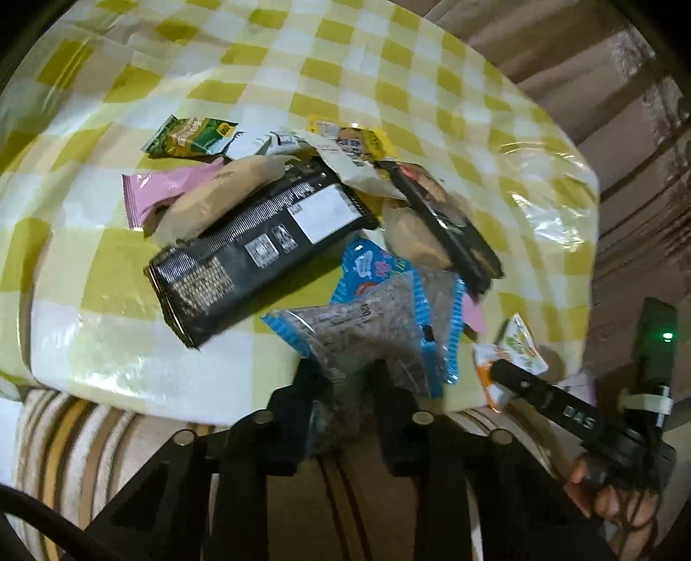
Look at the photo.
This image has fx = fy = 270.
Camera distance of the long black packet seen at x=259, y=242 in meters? 0.132 m
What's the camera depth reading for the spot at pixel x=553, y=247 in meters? 0.322 m
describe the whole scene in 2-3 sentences A round table with a yellow and white checked cover holds a loose pile of wrapped packets in black, pink, green, yellow and blue. Two black gripper fingers reach in from the bottom, around a clear packet with grey contents and blue edges. Striped fabric shows below the table and brown upholstery or drapery is at the upper right.
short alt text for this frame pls Gripper over assorted packets on a checked tablecloth
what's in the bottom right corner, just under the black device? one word Hand
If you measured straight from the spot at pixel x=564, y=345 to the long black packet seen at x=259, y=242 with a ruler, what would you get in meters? 0.401 m
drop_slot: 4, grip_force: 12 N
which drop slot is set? The drop slot is set to 4.
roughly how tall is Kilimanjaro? About 5,895 m
